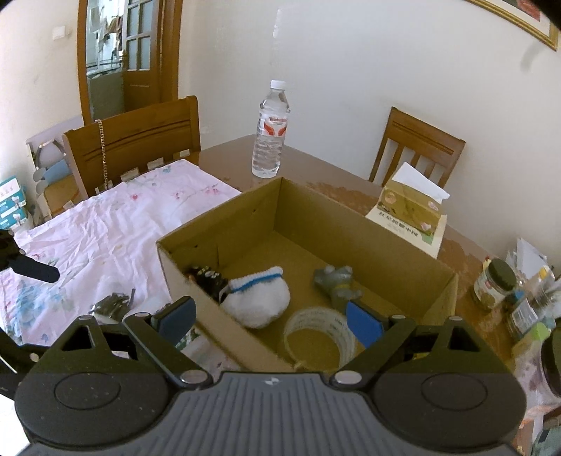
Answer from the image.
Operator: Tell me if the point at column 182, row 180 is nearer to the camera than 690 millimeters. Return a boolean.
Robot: true
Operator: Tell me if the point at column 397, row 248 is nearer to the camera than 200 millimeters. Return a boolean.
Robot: false
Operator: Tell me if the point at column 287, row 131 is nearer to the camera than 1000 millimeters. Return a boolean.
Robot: false
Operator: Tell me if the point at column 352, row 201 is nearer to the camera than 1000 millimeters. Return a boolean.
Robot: true
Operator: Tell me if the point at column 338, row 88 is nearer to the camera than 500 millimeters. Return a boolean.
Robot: false
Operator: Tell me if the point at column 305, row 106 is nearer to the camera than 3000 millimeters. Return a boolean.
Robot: true
